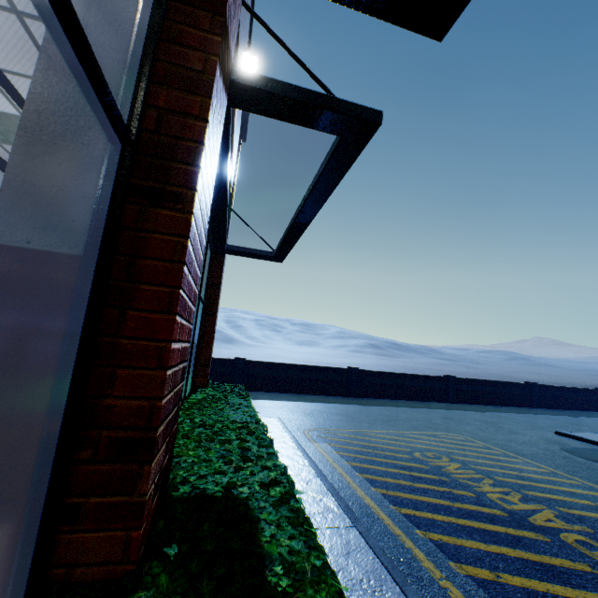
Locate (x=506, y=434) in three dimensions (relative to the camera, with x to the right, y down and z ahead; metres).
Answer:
(6.84, 4.47, 9.84)

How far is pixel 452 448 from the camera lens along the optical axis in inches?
298

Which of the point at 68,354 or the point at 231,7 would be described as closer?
the point at 68,354

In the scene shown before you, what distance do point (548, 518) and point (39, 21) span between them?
29.0ft

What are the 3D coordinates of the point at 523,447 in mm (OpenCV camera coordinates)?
(6335, 4175, 8430)

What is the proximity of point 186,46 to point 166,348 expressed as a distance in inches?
55.8

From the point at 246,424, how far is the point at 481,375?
37.3 m

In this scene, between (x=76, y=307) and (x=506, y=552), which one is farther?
(x=506, y=552)

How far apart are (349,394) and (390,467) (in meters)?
9.86

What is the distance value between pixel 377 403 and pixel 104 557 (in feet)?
47.7

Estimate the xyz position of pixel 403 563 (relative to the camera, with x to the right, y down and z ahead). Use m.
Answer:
(1.08, 2.74, 3.10)

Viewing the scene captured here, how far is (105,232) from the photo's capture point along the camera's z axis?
1167mm

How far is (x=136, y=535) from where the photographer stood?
1.09 meters

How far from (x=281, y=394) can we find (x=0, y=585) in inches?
539

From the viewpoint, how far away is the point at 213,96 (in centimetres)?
146

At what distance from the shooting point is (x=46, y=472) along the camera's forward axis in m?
1.01

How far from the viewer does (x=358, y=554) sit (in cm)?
299

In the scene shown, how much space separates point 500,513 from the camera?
4383 millimetres

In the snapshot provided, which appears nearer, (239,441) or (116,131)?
(116,131)

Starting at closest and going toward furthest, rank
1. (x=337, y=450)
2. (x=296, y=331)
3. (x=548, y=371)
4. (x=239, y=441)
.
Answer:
(x=239, y=441), (x=337, y=450), (x=548, y=371), (x=296, y=331)

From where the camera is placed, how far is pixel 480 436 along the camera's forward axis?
922 cm

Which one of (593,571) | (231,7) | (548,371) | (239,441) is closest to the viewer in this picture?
(231,7)

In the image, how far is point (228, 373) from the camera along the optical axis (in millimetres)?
14305
